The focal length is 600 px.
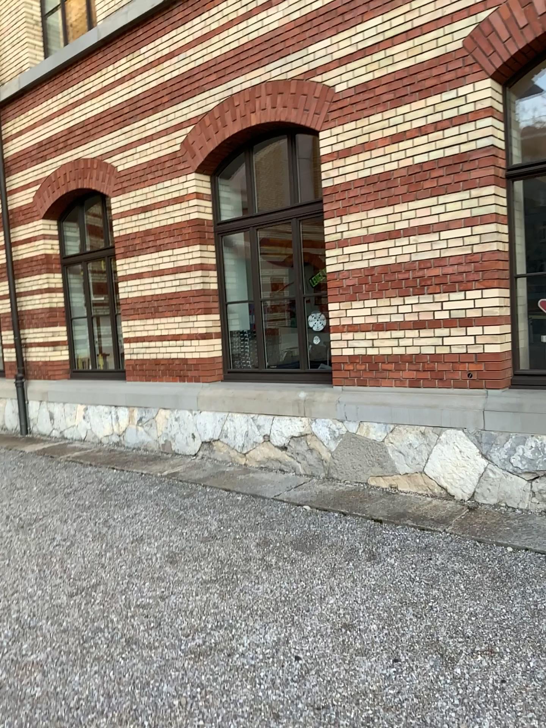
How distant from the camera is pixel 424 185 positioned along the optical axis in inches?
194

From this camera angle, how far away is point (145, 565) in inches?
159

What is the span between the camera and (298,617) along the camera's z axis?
10.5 feet

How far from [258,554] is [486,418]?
6.64 feet

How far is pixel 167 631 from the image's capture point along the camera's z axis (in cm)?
317

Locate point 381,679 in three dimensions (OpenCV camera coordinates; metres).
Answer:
(0.47, 1.40, 2.61)

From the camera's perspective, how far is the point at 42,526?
16.3 ft

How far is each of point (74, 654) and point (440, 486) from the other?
3039mm

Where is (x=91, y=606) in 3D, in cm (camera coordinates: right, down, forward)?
(-106, 146, 354)

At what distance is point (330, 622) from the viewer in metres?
3.11

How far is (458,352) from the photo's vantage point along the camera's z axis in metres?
4.81

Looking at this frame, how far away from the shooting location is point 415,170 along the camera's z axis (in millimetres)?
4988

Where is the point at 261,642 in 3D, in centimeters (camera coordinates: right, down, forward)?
(-5, 141, 297)

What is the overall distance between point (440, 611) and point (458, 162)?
332 cm

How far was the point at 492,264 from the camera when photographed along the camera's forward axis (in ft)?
15.2

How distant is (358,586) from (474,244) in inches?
107

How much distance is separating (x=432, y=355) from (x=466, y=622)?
7.82ft
